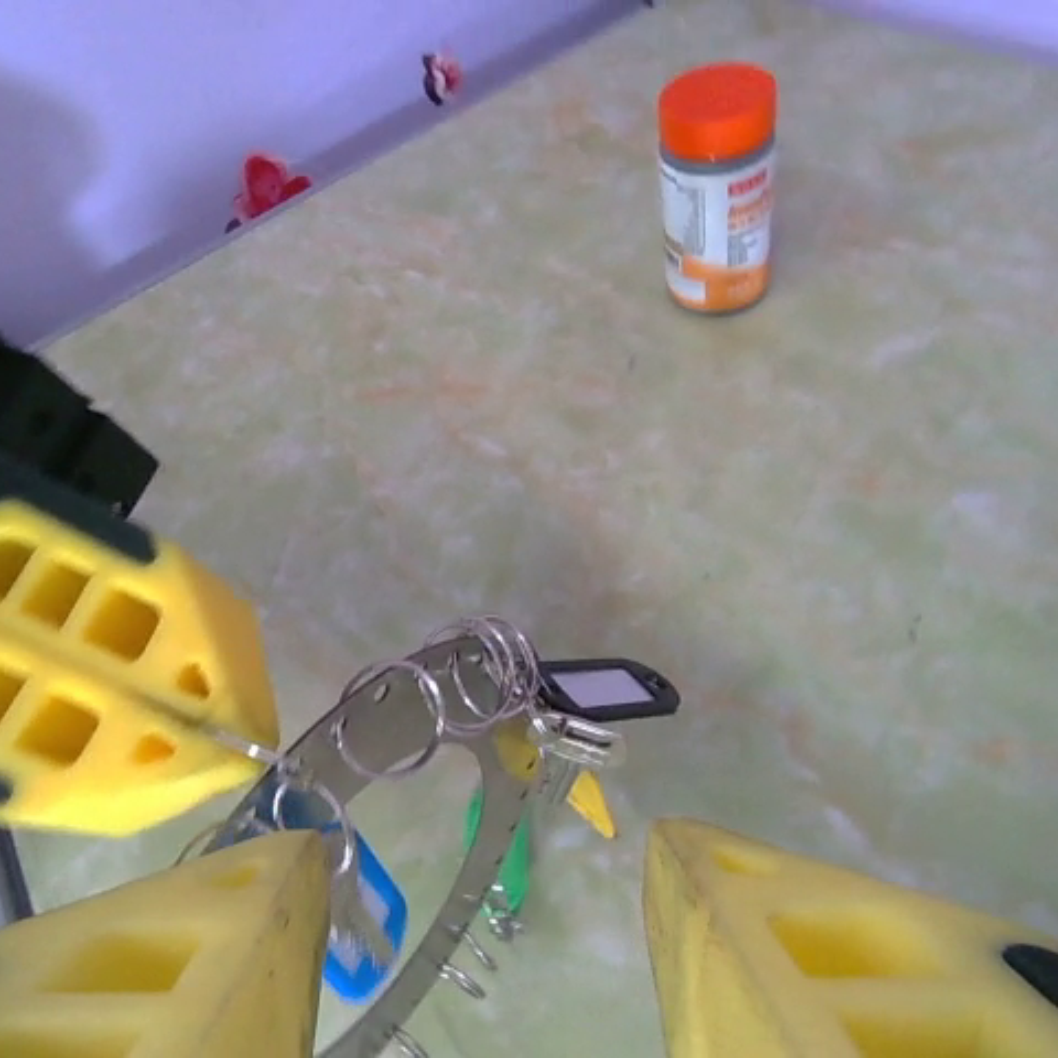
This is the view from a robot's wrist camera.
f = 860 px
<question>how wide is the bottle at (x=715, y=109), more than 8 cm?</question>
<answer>No.</answer>
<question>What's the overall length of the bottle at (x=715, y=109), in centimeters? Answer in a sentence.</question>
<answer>Along its longest axis, the bottle at (x=715, y=109) measures 11.4 cm.</answer>
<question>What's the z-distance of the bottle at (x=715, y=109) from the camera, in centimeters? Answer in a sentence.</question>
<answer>From the lens, the bottle at (x=715, y=109) is about 37.3 cm away.</answer>
